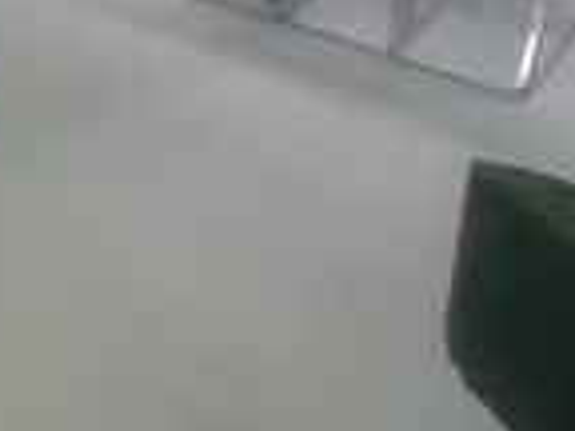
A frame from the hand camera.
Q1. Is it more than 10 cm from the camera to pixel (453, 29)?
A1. Yes.

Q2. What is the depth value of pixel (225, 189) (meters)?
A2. Approximately 0.256 m.

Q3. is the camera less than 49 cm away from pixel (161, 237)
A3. Yes.

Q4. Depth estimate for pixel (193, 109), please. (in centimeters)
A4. About 28.1 cm from the camera.

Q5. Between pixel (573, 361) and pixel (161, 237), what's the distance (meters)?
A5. It comes to 0.164 m.

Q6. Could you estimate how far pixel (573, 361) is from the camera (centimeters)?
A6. I'd estimate 9.1 cm.

